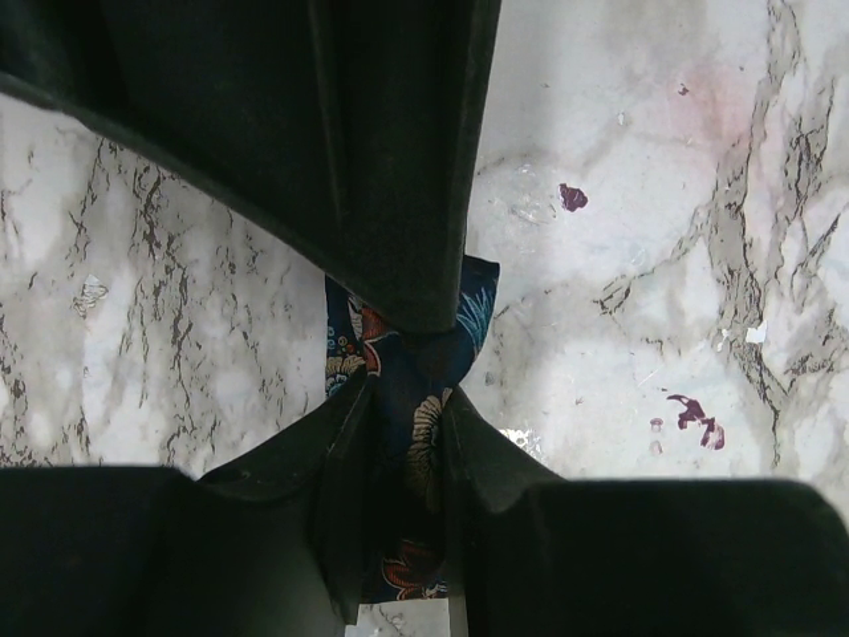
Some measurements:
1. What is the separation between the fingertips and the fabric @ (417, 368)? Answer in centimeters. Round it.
around 3 cm
